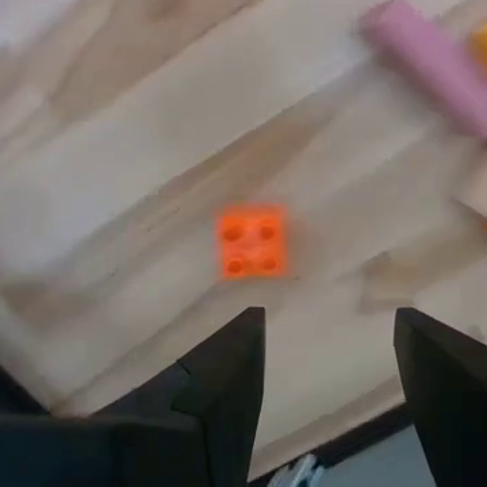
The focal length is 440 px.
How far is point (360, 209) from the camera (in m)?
0.228
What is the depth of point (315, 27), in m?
0.196
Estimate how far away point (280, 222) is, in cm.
20.8
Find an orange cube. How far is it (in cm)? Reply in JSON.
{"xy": [252, 244], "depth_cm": 21.0}
